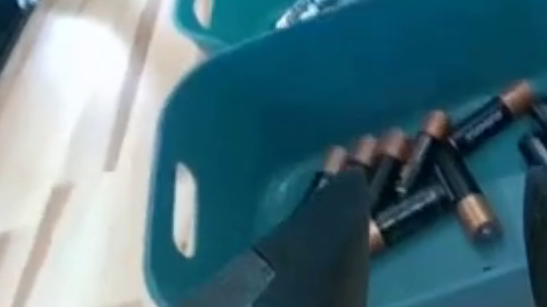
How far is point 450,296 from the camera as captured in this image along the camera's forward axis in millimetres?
214

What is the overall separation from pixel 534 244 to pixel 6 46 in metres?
0.589

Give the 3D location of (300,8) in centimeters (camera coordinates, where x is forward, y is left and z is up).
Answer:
(43.7, -1.9, 9.8)

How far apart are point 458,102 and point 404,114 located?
2.8 cm

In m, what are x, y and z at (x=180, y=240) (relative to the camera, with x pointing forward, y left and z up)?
(0.288, 0.037, -0.036)

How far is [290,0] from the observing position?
456mm

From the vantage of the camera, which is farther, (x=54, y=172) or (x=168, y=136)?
(x=54, y=172)

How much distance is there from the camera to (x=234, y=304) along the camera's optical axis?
0.067m

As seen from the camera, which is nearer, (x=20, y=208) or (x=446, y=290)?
(x=446, y=290)

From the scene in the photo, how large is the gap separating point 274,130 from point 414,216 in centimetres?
8.7

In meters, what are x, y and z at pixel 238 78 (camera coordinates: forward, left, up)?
(0.313, 0.015, 0.036)

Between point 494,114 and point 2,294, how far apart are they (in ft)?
0.911

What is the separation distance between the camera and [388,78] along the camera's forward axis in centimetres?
31.7

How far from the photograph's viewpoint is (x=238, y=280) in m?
0.072

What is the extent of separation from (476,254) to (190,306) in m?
0.224

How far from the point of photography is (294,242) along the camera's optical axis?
0.080m

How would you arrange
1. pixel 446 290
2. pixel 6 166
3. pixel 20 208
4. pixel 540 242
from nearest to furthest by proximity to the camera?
pixel 540 242, pixel 446 290, pixel 20 208, pixel 6 166

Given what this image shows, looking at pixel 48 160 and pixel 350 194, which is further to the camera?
pixel 48 160

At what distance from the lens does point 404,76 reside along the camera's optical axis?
1.037 ft

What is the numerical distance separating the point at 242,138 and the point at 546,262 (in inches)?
9.61

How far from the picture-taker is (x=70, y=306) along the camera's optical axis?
356 mm

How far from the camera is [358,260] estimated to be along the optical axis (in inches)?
3.62

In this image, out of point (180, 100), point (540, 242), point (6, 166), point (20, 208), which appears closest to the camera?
point (540, 242)
